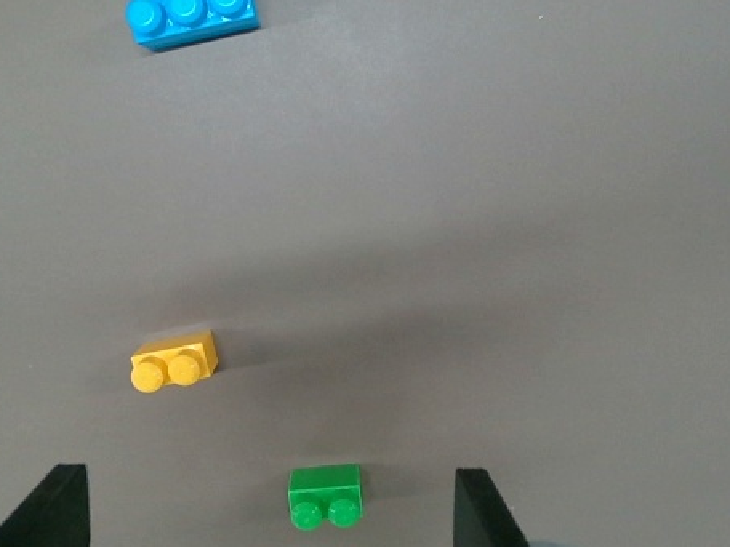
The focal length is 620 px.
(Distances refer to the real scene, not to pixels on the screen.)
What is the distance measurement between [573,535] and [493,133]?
14.97 inches

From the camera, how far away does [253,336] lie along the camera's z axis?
0.548 m

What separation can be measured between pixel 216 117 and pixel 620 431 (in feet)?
1.486

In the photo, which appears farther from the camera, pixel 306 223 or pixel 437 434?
pixel 437 434

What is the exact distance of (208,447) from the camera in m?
0.567

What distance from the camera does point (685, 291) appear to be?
0.560 m

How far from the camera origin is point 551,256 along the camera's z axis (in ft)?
1.797

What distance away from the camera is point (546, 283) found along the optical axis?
552 mm

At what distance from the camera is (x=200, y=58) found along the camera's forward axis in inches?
19.56

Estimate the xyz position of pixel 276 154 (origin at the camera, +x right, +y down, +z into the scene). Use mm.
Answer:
(-76, -101, 516)

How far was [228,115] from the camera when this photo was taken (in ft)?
1.666

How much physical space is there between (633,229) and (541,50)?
171 millimetres

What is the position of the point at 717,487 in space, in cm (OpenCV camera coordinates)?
(32.1, 19.5, 60.1)

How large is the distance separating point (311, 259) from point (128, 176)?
0.564ft

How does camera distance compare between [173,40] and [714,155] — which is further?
[714,155]

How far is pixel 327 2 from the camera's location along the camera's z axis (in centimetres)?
49.4

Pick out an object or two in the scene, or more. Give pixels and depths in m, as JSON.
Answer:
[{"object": "blue three-stud brick", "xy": [192, 11], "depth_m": 0.441}, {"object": "green two-stud brick", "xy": [325, 498], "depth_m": 0.540}, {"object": "yellow block", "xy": [175, 365], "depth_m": 0.492}]
